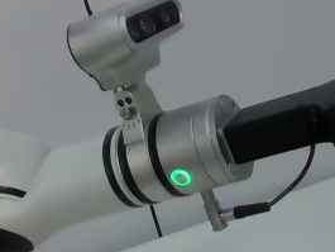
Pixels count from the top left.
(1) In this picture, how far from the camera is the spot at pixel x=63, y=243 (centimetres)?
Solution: Somewhere near 88.6 centimetres.
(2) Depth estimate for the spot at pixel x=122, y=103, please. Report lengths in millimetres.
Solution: Roughly 537 millimetres.
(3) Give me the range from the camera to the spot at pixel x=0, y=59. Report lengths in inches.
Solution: I'd say 33.3 inches.
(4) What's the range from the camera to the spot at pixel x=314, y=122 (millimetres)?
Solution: Looks like 468 millimetres.
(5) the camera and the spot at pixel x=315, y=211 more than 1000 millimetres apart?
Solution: No
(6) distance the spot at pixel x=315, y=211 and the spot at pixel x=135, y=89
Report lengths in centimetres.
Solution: 30.9 centimetres
